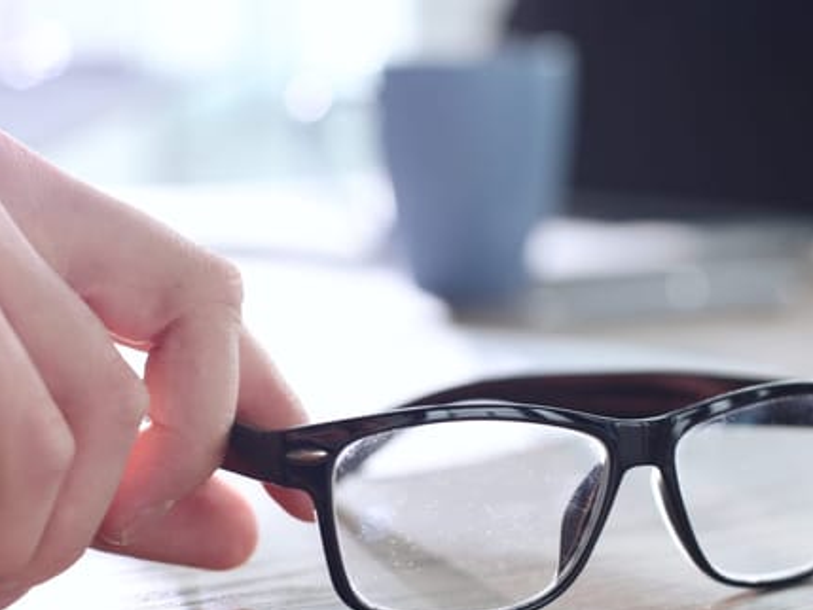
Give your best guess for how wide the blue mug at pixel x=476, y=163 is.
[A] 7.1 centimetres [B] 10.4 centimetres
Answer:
[A] 7.1 centimetres
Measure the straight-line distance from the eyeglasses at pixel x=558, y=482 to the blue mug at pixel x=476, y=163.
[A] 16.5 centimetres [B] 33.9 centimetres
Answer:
[B] 33.9 centimetres
